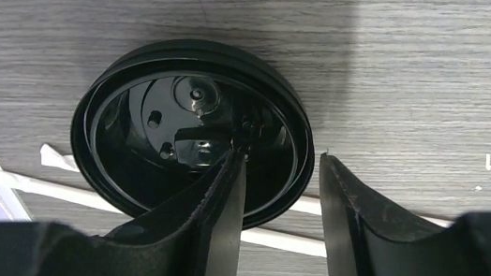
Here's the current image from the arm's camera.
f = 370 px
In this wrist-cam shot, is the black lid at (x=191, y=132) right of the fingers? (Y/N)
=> N
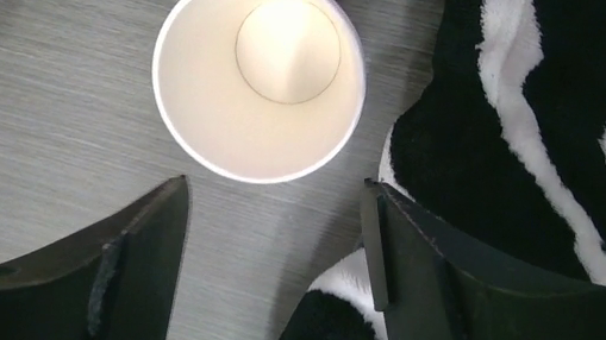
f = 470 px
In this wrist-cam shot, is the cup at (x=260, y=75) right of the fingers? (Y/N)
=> N
